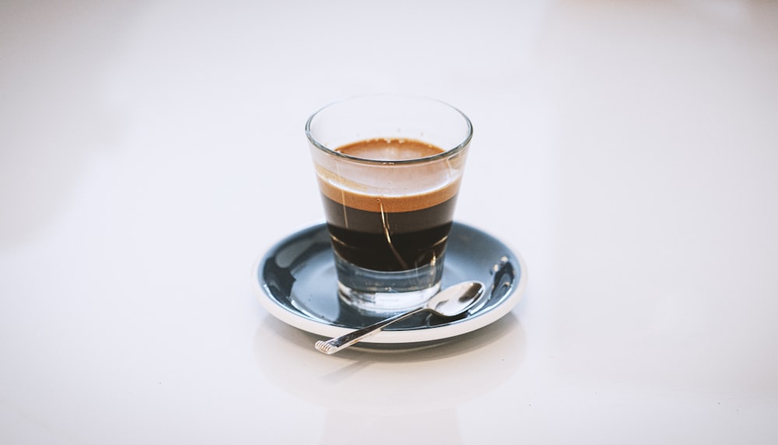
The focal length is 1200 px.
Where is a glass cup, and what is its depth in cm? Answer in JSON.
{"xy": [389, 193], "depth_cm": 50.9}
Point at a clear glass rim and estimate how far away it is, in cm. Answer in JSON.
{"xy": [387, 162], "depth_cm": 49.7}
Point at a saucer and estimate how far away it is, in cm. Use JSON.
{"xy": [329, 316], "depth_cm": 52.4}
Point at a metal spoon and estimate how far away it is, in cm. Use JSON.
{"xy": [435, 306], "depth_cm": 52.1}
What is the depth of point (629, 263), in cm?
59.6
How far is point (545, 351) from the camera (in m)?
0.521
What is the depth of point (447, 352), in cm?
51.3
